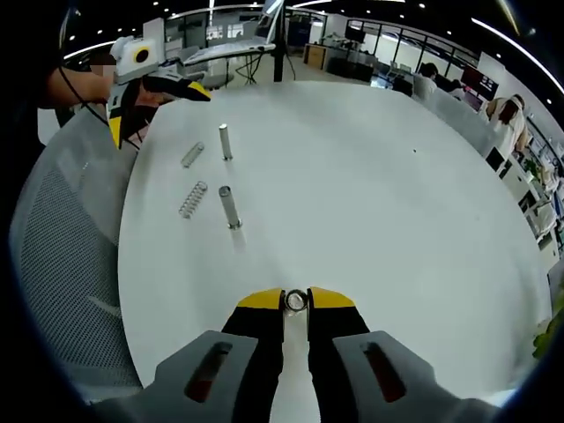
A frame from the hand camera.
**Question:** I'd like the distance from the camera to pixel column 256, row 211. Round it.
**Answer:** 22cm

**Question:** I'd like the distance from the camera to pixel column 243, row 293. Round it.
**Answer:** 16cm

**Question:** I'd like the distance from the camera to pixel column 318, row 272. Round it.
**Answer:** 18cm

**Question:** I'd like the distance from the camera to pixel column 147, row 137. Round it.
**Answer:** 32cm

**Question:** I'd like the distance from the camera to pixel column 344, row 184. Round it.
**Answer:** 26cm

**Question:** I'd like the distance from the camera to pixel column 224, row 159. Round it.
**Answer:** 27cm

